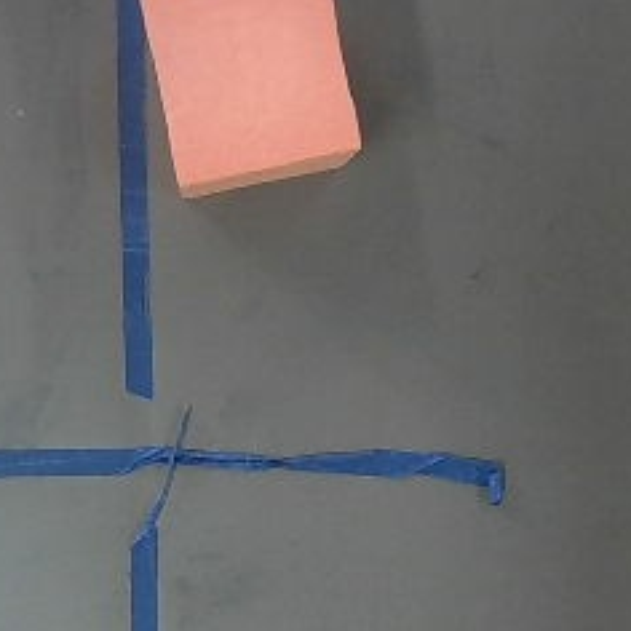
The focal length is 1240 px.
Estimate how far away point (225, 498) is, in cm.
46.1
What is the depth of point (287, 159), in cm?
39.2
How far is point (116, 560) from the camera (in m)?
0.462
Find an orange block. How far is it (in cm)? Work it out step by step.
Pixel: (249, 70)
Opposite edges: (160, 92), (343, 55)
Apparent size = sqrt((343 - 160)**2 + (92 - 55)**2) = 187 px
Actual size ~ 5.9 cm
Depth = focal length * actual size / apparent size = 1240 * 5.9 / 187 = 39.1 cm
